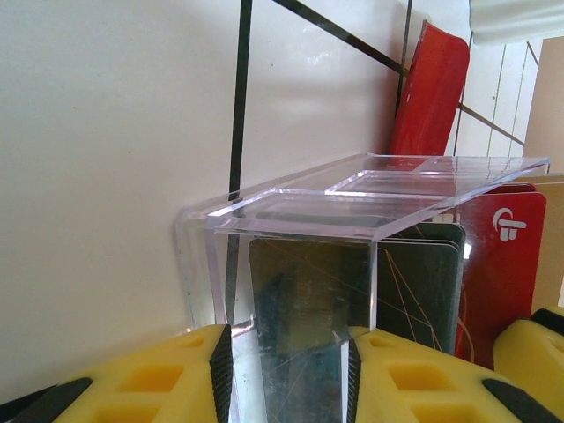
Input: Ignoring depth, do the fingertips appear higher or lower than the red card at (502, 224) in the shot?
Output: lower
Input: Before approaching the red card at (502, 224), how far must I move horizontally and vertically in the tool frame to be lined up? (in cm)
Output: right: 6.4, up: 2.4
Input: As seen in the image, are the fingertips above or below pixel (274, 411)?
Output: above
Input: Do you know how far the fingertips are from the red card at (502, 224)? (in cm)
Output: 7.2
